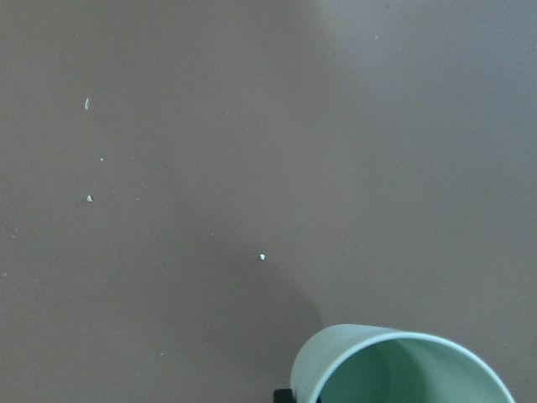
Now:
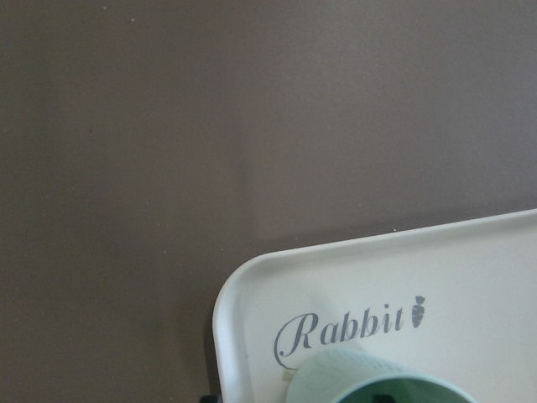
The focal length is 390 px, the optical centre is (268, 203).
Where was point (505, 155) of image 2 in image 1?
out of view
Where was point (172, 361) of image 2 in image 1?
out of view
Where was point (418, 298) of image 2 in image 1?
out of view
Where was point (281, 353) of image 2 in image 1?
out of view
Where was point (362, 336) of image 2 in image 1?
out of view
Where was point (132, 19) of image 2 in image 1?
out of view
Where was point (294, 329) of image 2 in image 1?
out of view
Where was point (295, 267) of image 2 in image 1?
out of view
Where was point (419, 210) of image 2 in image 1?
out of view
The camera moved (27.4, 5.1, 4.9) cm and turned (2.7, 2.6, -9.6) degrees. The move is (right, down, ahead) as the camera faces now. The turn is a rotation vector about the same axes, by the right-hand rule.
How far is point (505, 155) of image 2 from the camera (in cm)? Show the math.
Same point in image 1: out of view, so can't triangulate
Depth by eye ≈ 23.7 cm
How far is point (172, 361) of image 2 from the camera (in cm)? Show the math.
Same point in image 1: out of view, so can't triangulate
Depth by eye ≈ 20.4 cm
